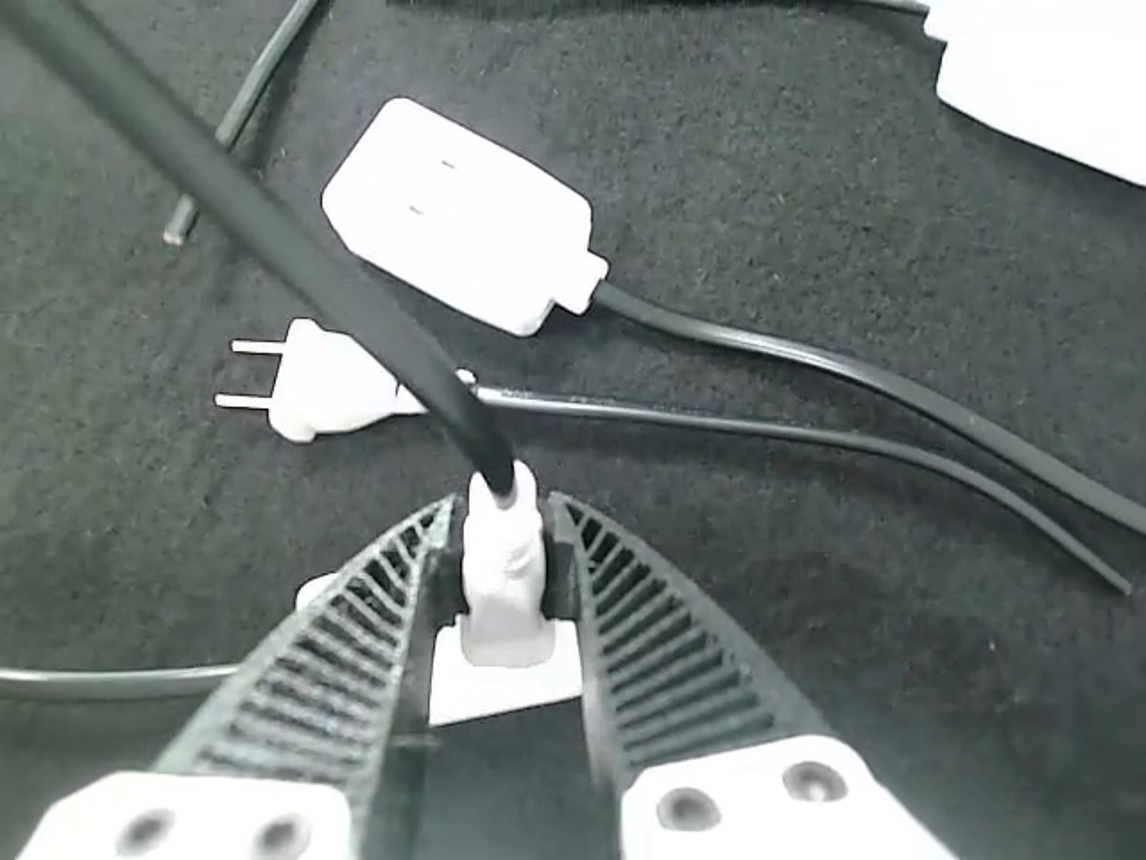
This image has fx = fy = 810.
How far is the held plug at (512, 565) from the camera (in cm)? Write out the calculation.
Real span ≈ 1.2 cm
Endpoints: (463, 570), (544, 562)
Apparent span = √((544 − 463)² + (570 − 562)²) = 81 px
Depth = focal length × real span ÷ apparent span = 810 × 1.2 ÷ 81 = 12.0 cm
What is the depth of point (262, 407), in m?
0.168
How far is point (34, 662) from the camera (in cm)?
15.9
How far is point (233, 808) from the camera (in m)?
0.072
